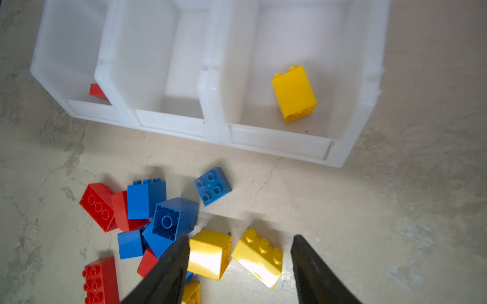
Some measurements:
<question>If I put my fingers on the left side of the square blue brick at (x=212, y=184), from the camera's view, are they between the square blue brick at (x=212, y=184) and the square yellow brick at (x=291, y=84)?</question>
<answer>No.</answer>
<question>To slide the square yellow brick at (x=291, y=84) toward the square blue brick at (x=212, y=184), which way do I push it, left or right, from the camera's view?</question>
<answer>Left.</answer>
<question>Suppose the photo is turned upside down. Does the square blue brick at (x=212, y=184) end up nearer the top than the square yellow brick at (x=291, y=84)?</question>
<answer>Yes.</answer>
